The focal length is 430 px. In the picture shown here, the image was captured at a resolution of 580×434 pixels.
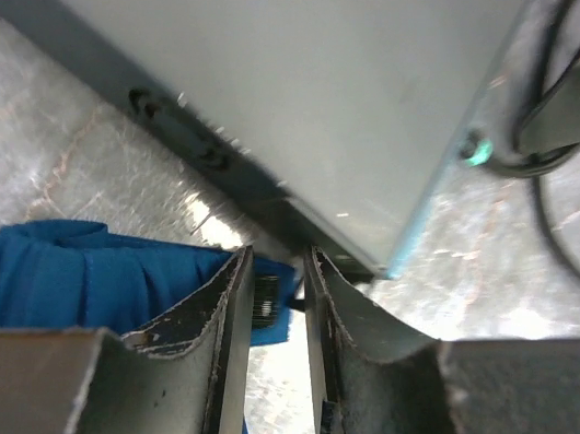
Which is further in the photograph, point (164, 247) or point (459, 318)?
point (459, 318)

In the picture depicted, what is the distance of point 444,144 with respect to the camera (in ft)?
0.500

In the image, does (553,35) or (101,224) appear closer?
(101,224)

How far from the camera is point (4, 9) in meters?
0.124

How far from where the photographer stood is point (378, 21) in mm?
142

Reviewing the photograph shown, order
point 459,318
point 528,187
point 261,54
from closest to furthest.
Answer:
point 261,54
point 459,318
point 528,187

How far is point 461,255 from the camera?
21.4 cm

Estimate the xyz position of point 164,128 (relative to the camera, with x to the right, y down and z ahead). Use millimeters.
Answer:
(-41, -29, 138)

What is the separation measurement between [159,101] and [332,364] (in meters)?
0.086

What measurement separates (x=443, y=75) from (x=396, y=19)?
0.027 meters

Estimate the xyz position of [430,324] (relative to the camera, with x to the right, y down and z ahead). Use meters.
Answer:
(0.066, 0.050, 0.204)

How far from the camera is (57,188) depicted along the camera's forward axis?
0.137m

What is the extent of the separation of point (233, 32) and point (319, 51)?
27 mm

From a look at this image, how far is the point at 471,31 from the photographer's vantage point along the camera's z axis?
0.162m

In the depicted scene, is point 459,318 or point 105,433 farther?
point 459,318

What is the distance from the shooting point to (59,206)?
0.450 feet

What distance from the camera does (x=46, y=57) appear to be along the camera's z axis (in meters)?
0.136

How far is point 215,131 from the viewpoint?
118 mm

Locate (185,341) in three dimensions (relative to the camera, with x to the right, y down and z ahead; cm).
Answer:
(-1.8, 2.1, 7.3)

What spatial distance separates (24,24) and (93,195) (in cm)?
5.6

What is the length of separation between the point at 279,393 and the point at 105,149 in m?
0.112

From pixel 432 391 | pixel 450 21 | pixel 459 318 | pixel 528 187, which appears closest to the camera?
pixel 432 391

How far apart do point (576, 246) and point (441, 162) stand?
0.527ft
